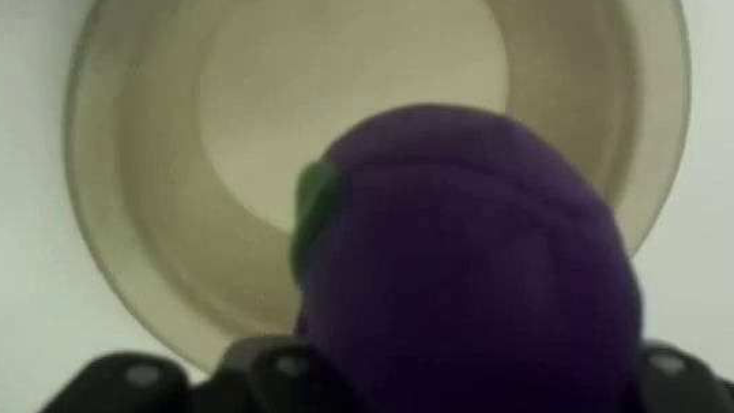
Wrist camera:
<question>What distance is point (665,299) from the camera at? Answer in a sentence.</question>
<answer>The depth is 34.4 centimeters.</answer>
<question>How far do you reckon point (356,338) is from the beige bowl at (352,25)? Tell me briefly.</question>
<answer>Close to 16.2 centimeters.</answer>
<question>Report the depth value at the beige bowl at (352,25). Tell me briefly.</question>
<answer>Around 27.9 centimeters.</answer>
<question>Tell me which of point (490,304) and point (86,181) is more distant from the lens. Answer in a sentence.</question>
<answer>That would be point (86,181).</answer>
